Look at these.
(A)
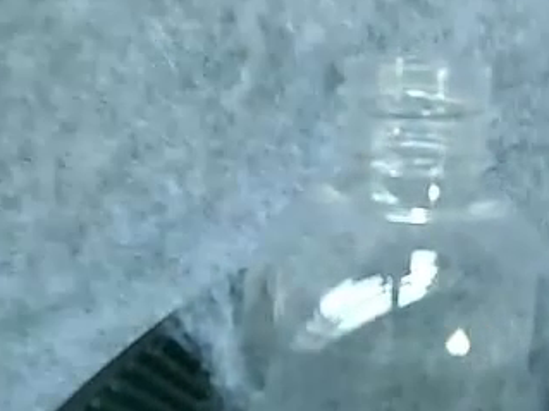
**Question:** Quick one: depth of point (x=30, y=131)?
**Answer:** 13.9cm

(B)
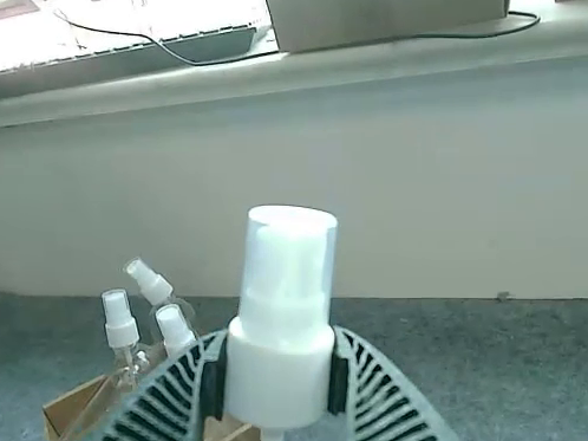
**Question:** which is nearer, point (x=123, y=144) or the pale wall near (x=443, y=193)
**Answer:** the pale wall near (x=443, y=193)

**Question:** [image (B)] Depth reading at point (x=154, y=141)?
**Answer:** 55.7cm

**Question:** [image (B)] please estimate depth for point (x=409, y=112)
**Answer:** 46.4cm

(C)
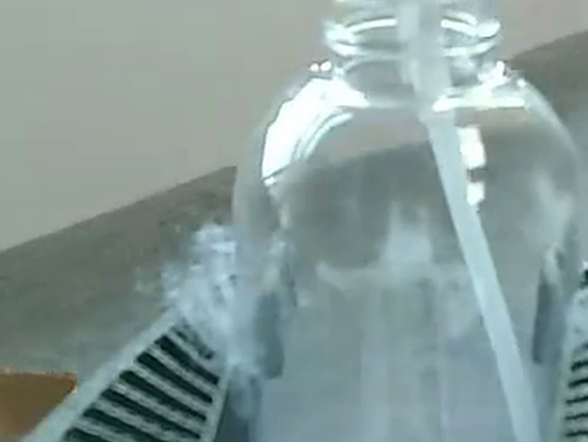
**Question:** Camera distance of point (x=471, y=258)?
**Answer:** 8.9cm

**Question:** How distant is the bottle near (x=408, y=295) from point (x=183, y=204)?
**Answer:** 40.3cm

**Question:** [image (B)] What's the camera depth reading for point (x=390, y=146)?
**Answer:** 48.5cm

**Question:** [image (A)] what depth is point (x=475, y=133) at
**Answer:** 12.1cm

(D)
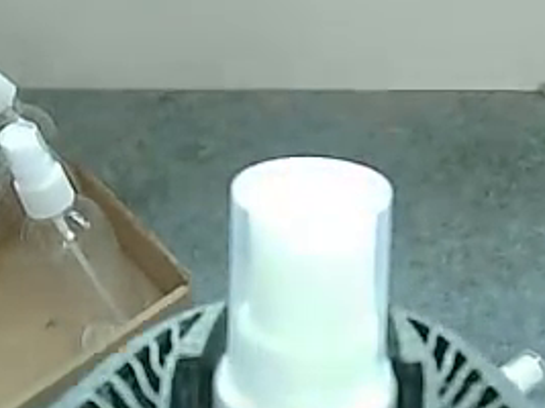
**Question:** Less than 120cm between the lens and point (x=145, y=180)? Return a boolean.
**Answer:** true

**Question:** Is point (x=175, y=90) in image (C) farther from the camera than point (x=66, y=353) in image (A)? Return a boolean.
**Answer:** true

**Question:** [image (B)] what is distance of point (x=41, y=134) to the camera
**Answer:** 59.5cm

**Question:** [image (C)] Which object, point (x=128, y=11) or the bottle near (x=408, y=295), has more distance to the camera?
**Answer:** point (x=128, y=11)

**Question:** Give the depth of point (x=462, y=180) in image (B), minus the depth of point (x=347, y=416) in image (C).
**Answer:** 38.1cm

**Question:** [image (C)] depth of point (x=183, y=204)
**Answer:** 48.5cm

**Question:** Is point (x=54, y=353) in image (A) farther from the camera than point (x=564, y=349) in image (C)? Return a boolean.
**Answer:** true

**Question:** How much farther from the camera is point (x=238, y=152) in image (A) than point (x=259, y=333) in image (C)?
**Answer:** 3.1cm

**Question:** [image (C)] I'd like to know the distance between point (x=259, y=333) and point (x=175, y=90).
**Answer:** 40.0cm

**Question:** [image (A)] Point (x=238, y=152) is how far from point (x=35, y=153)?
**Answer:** 3.7cm

